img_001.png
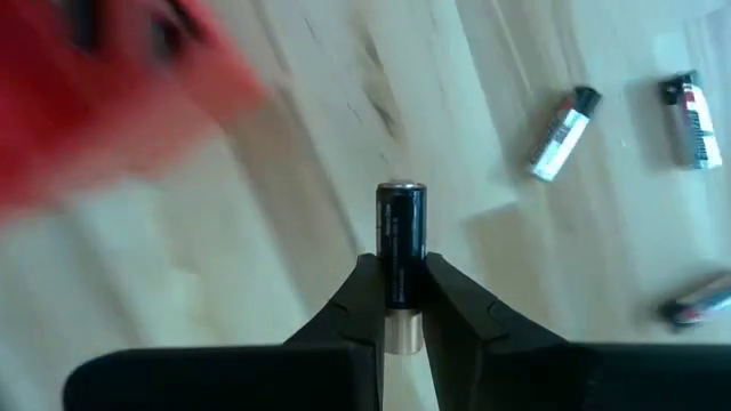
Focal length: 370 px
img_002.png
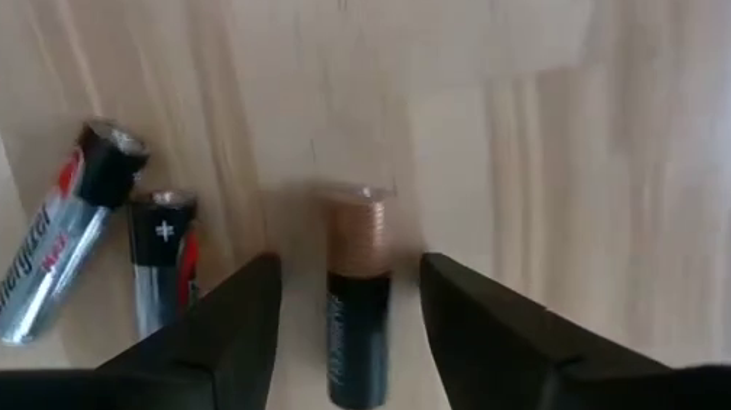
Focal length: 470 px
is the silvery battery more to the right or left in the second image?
Left

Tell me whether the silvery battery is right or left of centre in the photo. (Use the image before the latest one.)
Right

